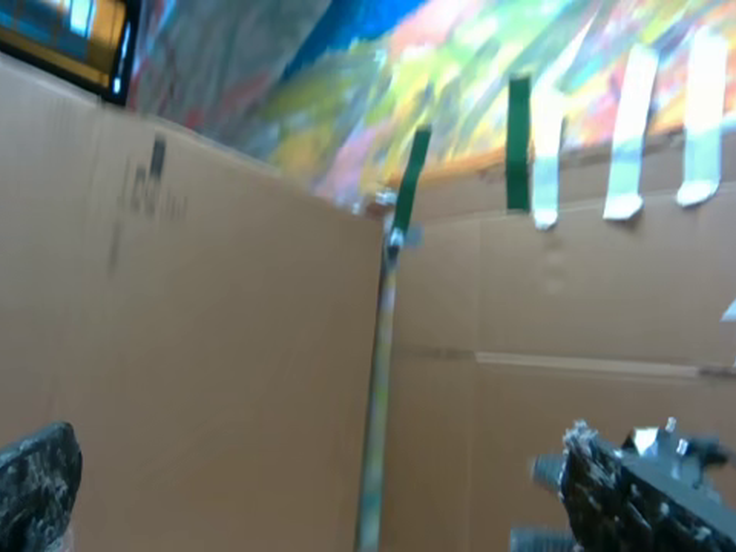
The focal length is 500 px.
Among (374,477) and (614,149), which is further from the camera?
(374,477)

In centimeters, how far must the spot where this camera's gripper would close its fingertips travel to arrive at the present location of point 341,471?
100.5

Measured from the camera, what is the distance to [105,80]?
2.325m

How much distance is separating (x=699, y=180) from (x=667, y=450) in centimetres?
71.3

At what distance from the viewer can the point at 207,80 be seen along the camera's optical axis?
1.886 metres

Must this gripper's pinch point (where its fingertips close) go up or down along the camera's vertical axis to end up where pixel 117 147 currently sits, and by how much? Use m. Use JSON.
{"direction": "up", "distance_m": 0.218}

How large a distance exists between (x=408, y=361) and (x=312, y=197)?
1.400ft

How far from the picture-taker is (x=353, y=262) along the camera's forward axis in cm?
109.0

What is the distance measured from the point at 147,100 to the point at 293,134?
3.446 feet

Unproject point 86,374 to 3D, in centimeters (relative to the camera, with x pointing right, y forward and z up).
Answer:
(-37.8, 63.9, -13.3)

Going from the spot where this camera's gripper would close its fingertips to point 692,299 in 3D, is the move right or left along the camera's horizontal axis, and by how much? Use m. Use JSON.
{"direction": "right", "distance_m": 0.538}

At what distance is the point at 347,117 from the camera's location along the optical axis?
1.388 m

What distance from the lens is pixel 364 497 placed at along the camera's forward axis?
109.3cm

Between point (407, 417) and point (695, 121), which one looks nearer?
point (695, 121)

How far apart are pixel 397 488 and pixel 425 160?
0.752 m

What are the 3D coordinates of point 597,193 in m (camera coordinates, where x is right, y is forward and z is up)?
(0.427, 0.965, 0.154)

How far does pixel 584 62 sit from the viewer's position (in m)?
1.018

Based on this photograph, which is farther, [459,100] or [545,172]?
[459,100]

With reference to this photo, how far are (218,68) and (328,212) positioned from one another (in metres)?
1.155

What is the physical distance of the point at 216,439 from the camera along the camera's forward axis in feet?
2.607

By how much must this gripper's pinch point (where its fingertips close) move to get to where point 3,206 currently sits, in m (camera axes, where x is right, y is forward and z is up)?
(-0.437, 0.477, 0.119)

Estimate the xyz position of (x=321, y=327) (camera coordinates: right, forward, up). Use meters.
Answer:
(-0.095, 0.999, -0.103)

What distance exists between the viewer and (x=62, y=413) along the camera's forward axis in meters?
0.612

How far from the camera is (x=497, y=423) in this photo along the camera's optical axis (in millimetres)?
993

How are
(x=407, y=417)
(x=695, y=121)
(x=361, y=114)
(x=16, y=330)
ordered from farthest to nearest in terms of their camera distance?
(x=361, y=114), (x=407, y=417), (x=695, y=121), (x=16, y=330)

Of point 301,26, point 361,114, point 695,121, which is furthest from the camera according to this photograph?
point 301,26

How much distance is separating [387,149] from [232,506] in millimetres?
894
